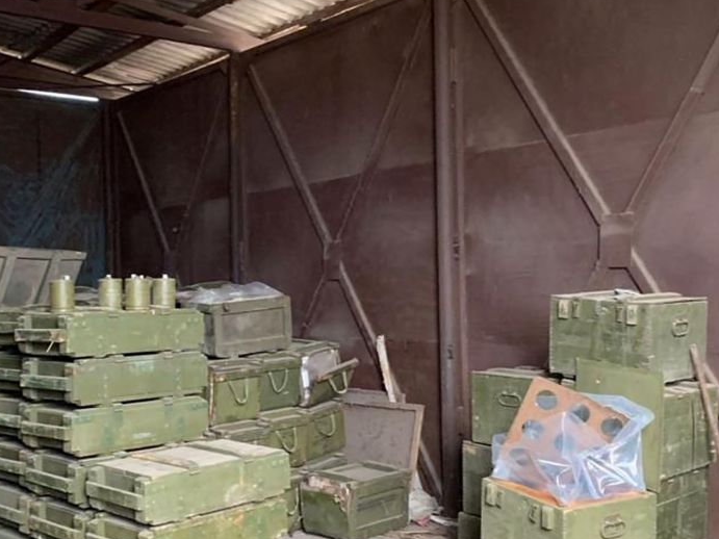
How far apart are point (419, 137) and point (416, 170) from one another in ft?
0.95

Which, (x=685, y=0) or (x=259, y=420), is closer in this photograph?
(x=685, y=0)

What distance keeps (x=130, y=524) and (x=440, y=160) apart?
13.2 ft

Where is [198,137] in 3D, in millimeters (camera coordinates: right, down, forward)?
(-2050, -1672, 10098)

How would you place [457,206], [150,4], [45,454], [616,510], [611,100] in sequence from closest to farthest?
[616,510] < [45,454] < [611,100] < [457,206] < [150,4]

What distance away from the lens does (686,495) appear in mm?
4490

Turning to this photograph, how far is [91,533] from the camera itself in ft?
14.3

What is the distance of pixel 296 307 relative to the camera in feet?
28.3

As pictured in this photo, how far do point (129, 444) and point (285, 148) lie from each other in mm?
4535

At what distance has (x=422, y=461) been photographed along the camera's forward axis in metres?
7.21

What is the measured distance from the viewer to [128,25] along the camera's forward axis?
8.15 meters

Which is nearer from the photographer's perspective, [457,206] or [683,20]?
[683,20]

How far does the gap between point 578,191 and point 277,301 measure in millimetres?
2759

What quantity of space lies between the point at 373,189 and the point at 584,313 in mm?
3395

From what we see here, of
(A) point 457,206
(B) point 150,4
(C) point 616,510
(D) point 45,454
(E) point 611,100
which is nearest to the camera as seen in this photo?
(C) point 616,510

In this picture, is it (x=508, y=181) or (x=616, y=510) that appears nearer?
(x=616, y=510)

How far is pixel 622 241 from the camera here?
5.73m

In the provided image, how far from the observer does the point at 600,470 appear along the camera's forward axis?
4.02m

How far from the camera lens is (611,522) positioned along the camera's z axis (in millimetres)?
3955

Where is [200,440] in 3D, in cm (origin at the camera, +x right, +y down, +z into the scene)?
(-101, 109, 513)

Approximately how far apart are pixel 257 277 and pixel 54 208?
4082mm

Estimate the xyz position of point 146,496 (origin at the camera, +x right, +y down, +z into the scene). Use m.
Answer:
(-1.06, 1.12, 3.99)

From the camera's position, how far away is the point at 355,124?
7853mm
